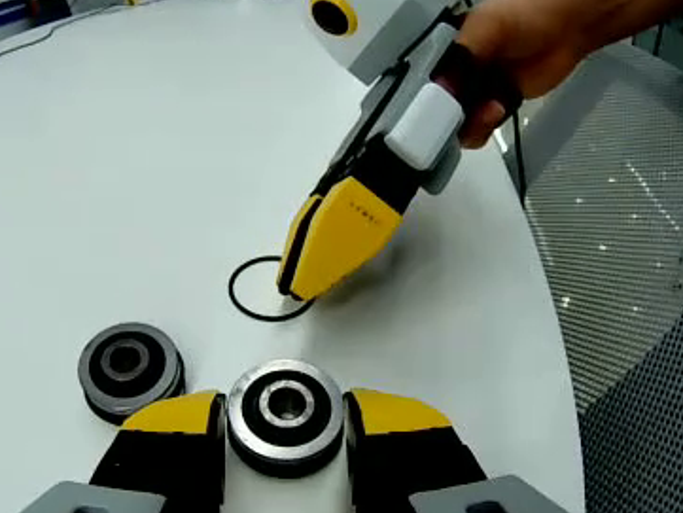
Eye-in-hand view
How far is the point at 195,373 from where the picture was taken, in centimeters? 15.5
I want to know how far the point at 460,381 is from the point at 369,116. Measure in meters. 0.138
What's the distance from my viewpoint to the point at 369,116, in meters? 0.201
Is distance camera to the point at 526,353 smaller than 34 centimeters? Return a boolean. True
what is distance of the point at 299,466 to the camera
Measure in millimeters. 124
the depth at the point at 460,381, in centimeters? 17.0
